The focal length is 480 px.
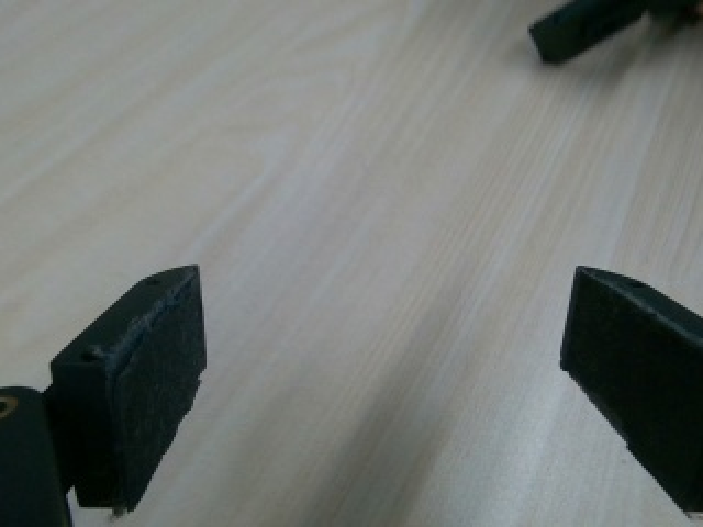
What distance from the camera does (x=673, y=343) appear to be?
0.07 metres

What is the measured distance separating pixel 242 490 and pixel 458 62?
0.19 meters

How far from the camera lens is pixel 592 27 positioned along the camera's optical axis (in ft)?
0.68

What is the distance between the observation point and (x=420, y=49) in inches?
8.53

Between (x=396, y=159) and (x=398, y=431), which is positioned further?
(x=396, y=159)

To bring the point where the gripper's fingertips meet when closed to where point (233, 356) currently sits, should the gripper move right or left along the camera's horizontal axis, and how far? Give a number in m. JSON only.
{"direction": "left", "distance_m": 0.042}

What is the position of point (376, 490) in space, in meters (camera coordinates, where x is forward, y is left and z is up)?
(0.125, -0.007, -0.060)

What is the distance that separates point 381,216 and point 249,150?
5.6 cm

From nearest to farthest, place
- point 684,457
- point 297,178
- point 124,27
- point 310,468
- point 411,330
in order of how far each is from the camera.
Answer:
point 684,457, point 310,468, point 411,330, point 297,178, point 124,27

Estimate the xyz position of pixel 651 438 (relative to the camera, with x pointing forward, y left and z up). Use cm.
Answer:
(7.6, -4.8, -2.8)

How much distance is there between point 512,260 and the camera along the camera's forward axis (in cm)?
16.5

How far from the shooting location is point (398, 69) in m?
0.21

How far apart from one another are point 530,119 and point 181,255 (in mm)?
150

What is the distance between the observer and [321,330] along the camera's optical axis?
5.72 inches

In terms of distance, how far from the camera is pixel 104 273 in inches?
5.80

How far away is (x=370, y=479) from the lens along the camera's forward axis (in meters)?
0.13

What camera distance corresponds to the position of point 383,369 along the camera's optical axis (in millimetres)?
141

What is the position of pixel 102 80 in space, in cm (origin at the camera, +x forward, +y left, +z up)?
(18.8, 10.0, 7.3)

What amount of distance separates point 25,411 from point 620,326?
9.1 centimetres

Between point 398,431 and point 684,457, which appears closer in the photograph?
point 684,457

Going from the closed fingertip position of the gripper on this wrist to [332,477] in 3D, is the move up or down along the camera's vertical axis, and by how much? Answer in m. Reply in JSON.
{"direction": "down", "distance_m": 0.049}

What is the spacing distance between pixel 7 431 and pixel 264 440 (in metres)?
0.08

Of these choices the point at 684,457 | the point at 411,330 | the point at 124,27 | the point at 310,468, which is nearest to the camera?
the point at 684,457

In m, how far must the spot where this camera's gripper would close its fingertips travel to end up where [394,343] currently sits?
0.04

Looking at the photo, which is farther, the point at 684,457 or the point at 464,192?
the point at 464,192

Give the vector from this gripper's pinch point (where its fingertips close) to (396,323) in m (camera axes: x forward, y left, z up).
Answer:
(0.035, -0.006, -0.011)
